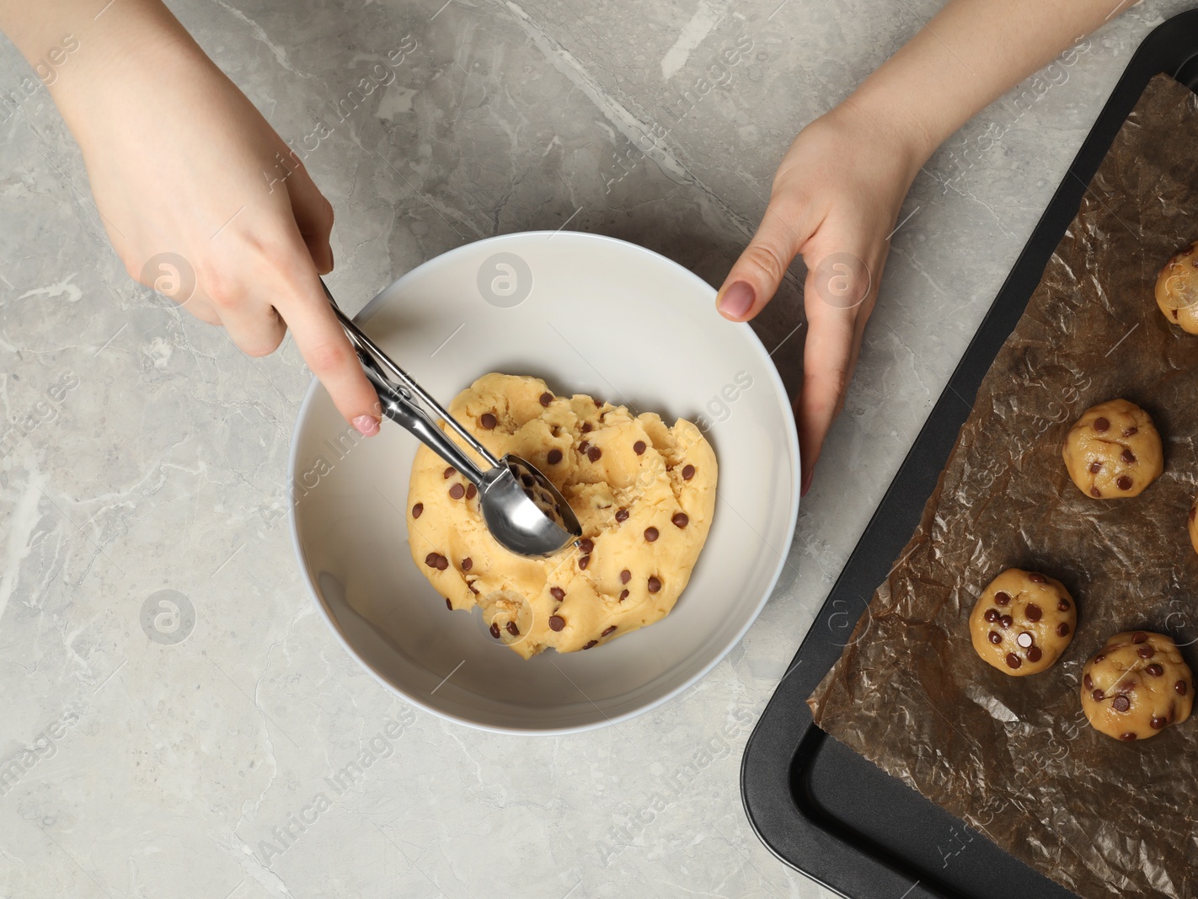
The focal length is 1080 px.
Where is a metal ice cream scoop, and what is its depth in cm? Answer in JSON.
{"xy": [500, 478], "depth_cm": 44.8}
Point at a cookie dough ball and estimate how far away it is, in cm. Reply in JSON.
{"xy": [1136, 687], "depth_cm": 45.6}
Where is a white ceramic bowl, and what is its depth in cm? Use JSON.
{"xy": [573, 350], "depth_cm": 50.7}
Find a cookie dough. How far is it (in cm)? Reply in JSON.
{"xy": [607, 498], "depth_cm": 47.5}
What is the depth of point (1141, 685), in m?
0.456
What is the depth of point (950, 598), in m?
0.490
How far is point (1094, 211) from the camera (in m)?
0.496
